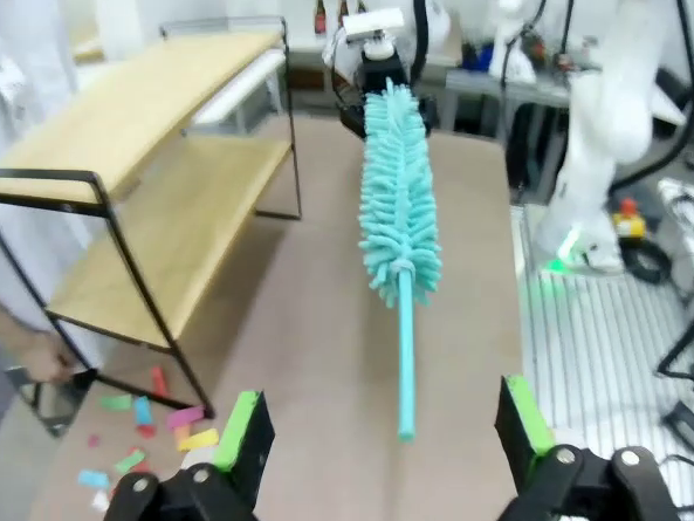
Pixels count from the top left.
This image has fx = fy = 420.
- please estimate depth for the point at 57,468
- ~42.9 cm
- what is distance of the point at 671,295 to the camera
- ~81.5 cm
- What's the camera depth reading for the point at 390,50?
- ~53.5 cm
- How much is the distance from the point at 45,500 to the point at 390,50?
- ~77.1 cm
